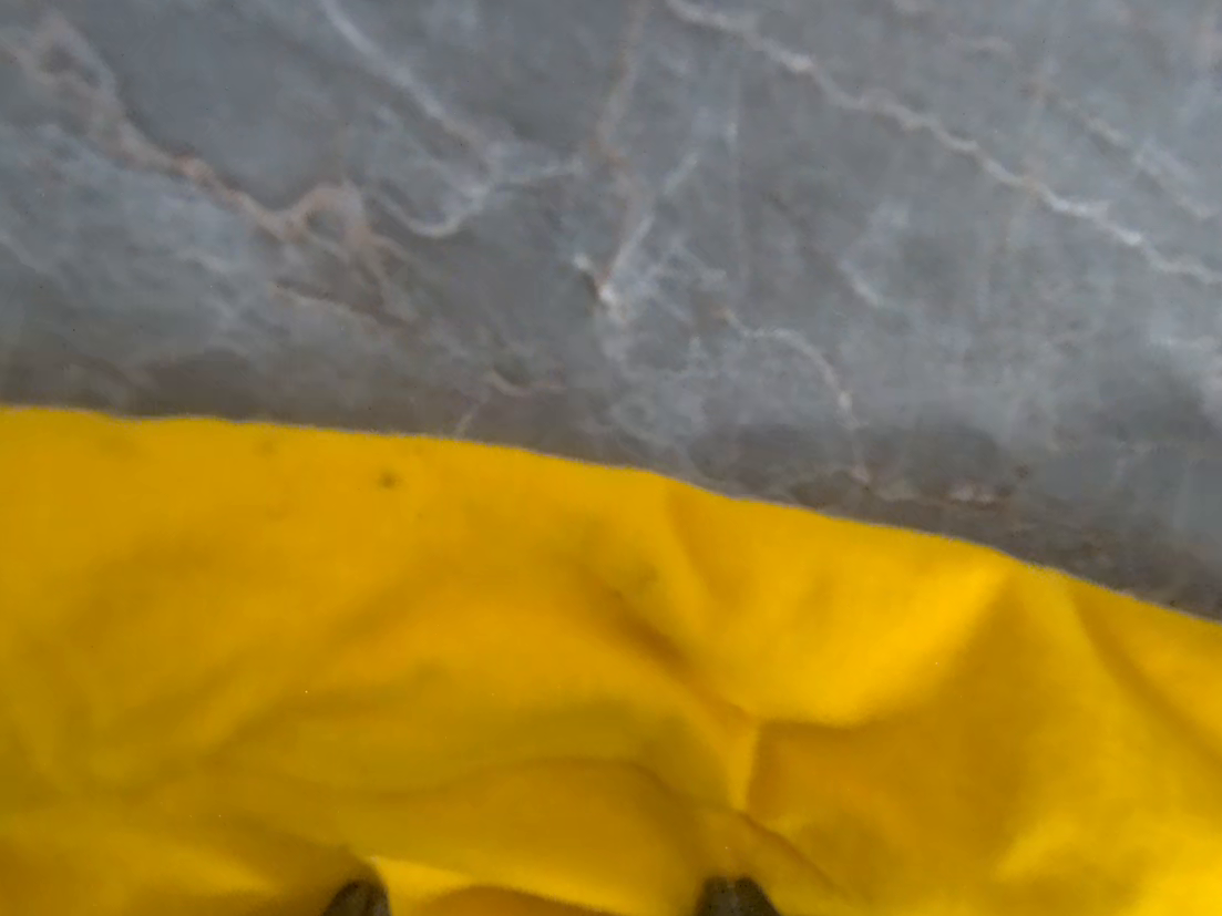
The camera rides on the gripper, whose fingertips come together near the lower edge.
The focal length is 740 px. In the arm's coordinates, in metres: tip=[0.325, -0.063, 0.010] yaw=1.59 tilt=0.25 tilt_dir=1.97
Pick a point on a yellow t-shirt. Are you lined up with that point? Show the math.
Yellow t-shirt: at (1188, 884)
Going straight down, the gripper lands at: (545, 909)
Gap right in the picture ≈ 0.077 m
Gap up in the picture ≈ 0.006 m
Picture right, in the arm's axes = (cos(yaw), sin(yaw)) = (cos(1.59), sin(1.59)) = (-0.019, 1.000)
Picture up, in the arm's axes = (-sin(yaw), cos(yaw)) = (-1.000, -0.019)
Move = gap right × picture right + gap up × picture up = 0.077 × (-0.019, 1.000) + 0.006 × (-1.000, -0.019) = (-0.007, 0.077) m
New position = tip + move = (0.325, -0.063) + (-0.007, 0.077) = (0.318, 0.014) m
Length of the move = √((-0.007)² + 0.077²) = 0.077 m
Lined up (within 0.02 m)? 0.077 ≥ 0.02, so no
